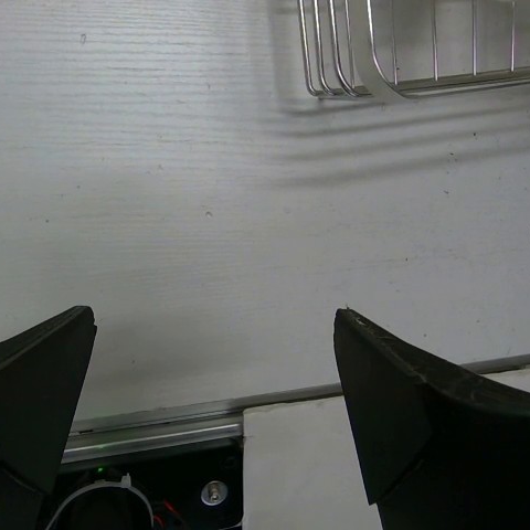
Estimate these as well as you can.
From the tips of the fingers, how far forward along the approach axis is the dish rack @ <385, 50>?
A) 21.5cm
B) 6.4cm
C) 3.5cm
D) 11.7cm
A)

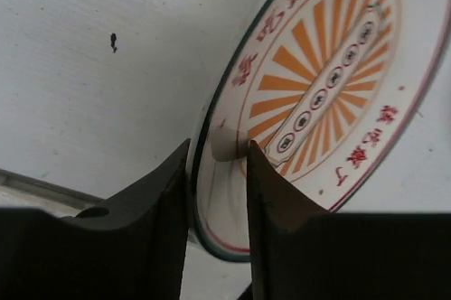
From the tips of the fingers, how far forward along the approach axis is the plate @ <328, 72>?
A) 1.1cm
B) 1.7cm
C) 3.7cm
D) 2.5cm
C)

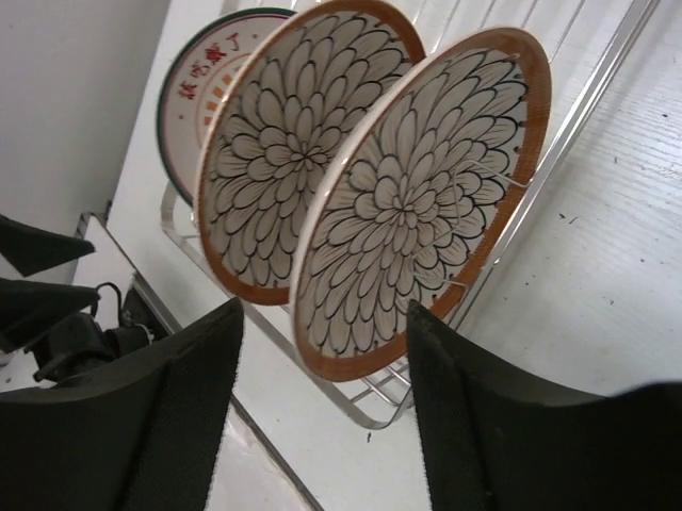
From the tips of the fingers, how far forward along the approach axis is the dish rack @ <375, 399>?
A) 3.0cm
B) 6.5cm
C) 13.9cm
B)

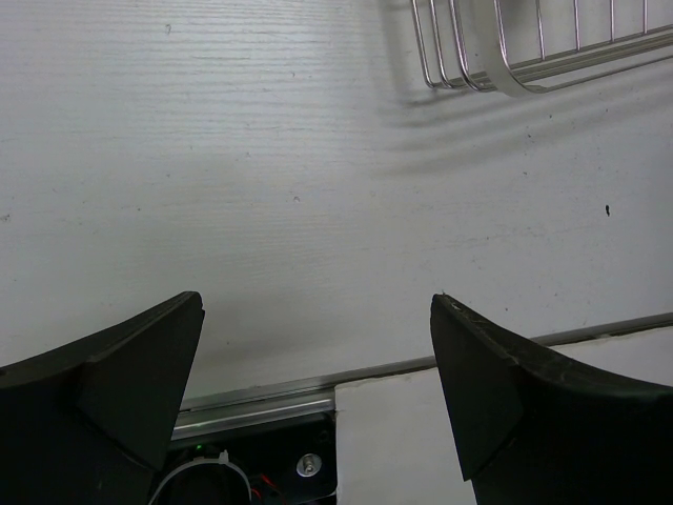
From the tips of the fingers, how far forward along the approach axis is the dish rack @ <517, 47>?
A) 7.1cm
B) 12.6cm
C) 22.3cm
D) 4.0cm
C)

